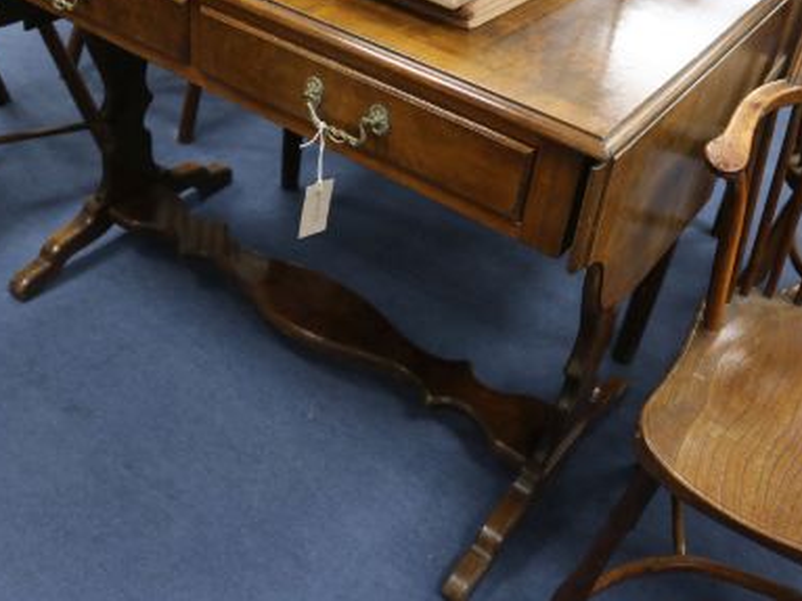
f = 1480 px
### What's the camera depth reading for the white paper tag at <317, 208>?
It's about 1.77 meters away.

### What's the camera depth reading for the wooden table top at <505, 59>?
It's about 1.64 meters away.

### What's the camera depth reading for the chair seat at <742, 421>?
It's about 1.67 meters away.

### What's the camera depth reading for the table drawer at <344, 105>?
It's about 1.69 meters away.

